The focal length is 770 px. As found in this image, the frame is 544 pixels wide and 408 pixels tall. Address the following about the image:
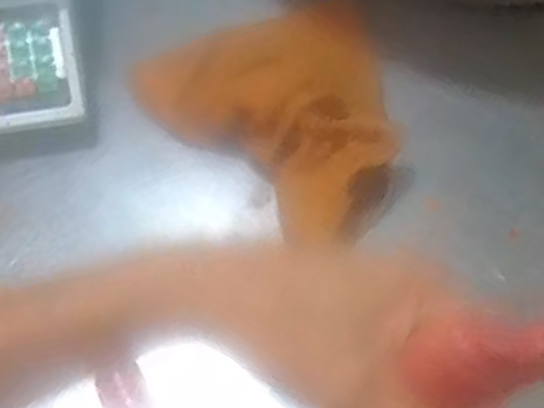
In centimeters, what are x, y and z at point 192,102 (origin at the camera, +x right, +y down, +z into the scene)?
(-6.5, -8.3, 63.1)

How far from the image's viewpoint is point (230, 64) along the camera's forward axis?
24.78 inches

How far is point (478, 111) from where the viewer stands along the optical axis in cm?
65.3

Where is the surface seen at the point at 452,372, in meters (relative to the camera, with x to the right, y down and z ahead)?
(0.062, 0.057, 0.259)

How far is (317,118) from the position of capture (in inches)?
23.38

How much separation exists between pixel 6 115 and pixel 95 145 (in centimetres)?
7.3

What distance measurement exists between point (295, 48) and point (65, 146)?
8.13 inches

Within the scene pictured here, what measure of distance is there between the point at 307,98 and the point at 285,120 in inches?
0.95

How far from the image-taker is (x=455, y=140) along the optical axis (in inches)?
24.92

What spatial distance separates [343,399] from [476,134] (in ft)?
1.361

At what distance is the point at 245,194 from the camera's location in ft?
1.981

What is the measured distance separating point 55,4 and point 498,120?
1.236 ft

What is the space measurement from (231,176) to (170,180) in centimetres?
5.0

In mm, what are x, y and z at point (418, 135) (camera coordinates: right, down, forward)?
(120, -56, 629)

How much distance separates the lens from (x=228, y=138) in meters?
0.615

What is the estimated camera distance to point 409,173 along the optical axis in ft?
2.007

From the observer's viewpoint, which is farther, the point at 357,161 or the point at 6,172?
the point at 6,172

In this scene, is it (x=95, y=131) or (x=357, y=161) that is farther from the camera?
(x=95, y=131)

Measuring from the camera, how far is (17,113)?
0.617 metres

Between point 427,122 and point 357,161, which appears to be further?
point 427,122

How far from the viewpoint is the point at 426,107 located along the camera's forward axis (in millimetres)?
645
